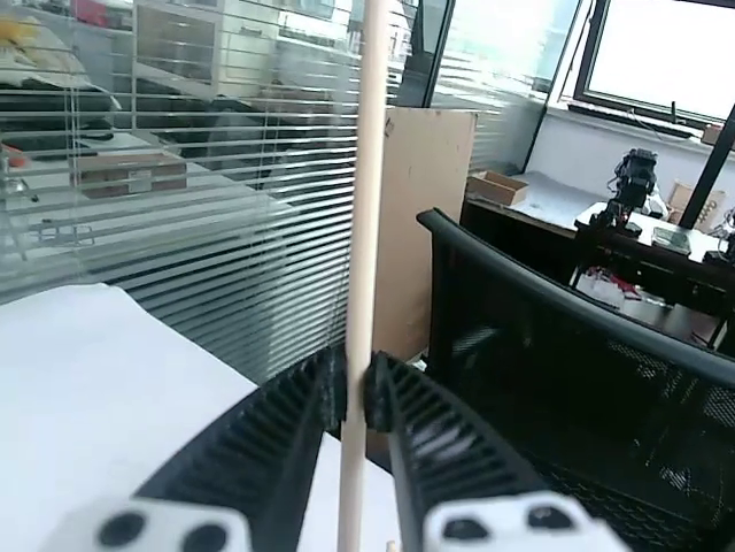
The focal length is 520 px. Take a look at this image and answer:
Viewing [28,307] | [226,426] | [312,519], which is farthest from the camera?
[28,307]

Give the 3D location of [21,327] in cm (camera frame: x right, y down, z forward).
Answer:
(-38.8, 5.5, 56.5)

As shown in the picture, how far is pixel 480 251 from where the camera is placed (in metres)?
0.612

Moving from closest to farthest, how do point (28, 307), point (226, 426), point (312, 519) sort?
point (226, 426) < point (312, 519) < point (28, 307)

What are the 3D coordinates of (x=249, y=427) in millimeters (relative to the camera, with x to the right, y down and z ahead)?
(-24, 29, 99)

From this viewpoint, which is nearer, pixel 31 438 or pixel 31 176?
pixel 31 438

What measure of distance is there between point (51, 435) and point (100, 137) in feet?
1.279

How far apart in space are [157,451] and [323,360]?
15.69 inches

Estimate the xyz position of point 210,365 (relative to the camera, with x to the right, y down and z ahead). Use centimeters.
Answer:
(-18.3, 9.8, 57.1)

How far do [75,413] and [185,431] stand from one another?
10.1cm

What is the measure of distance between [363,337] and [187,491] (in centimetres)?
5.7

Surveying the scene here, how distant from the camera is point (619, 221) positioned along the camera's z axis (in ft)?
4.623

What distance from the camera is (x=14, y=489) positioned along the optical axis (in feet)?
1.297

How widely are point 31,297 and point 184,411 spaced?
0.900 ft

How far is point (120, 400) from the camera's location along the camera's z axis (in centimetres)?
49.9

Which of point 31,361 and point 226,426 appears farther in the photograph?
point 31,361

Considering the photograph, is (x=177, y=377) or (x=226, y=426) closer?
(x=226, y=426)

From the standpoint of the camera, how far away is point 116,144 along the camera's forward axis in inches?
27.00

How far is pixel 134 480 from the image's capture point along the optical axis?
42.6 centimetres

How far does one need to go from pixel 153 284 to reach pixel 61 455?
0.403 metres

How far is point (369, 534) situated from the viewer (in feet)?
1.381

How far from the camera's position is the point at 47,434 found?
0.448 meters

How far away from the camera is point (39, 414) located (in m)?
0.465
